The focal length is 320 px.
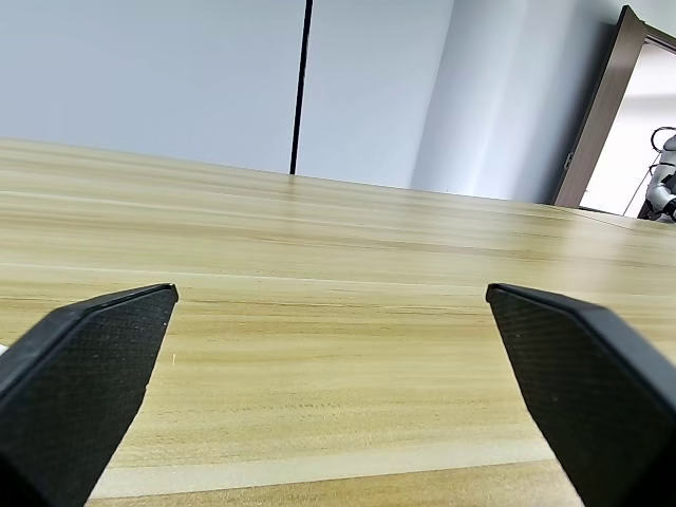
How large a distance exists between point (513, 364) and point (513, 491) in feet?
0.22

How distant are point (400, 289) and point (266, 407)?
15.7cm

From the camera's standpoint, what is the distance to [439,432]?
138mm

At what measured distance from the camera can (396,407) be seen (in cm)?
14.7

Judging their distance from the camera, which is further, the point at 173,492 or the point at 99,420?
the point at 173,492

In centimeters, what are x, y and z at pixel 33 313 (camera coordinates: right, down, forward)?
(-16.6, 2.3, 17.4)

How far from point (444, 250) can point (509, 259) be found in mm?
81

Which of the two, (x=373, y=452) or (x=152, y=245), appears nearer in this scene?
(x=373, y=452)

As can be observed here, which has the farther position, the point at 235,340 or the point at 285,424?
the point at 235,340

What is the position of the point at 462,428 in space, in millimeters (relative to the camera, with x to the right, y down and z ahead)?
(55, 69, 141)

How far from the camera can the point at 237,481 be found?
0.348ft

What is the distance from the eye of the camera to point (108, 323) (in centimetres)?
6.9

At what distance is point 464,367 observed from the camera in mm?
181

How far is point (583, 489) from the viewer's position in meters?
0.06

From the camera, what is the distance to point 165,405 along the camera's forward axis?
0.13m

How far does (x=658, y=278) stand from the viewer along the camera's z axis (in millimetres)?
406

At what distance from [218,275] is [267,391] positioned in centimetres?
12.8

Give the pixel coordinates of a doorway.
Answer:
(633, 116)
